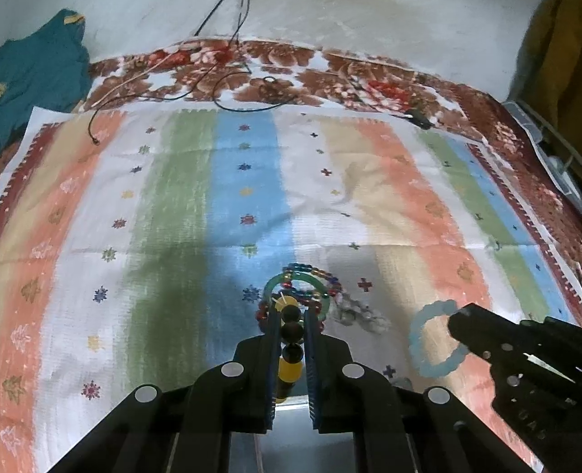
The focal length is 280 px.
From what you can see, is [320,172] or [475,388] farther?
[320,172]

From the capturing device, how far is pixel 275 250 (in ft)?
1.183

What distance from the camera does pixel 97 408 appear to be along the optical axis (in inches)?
7.58

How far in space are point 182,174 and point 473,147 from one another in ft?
2.776

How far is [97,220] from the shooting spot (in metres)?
0.341

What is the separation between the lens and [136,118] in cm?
51.2

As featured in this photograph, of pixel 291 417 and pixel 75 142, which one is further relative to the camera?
pixel 75 142

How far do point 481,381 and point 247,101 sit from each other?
72.3cm

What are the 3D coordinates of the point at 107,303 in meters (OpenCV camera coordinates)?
(-0.217, 0.076, 0.269)

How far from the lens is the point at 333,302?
0.326 meters

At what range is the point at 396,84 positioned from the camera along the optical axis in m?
0.779

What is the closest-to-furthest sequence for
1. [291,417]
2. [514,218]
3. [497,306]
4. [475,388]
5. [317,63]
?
[291,417], [475,388], [497,306], [514,218], [317,63]

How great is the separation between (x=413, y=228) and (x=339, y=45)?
0.747 meters

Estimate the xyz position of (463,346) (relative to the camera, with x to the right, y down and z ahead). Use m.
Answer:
(0.119, 0.074, 0.155)

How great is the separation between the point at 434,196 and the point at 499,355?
44.8 centimetres

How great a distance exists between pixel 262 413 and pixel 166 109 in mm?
657

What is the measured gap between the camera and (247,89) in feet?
2.147

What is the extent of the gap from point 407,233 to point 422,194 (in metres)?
0.131

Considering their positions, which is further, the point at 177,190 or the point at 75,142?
the point at 75,142

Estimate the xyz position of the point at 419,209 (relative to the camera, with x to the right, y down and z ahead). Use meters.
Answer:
(0.229, -0.049, 0.460)

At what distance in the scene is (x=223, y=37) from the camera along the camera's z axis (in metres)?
0.724

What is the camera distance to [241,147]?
1.613ft

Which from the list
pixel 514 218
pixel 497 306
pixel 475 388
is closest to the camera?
pixel 475 388
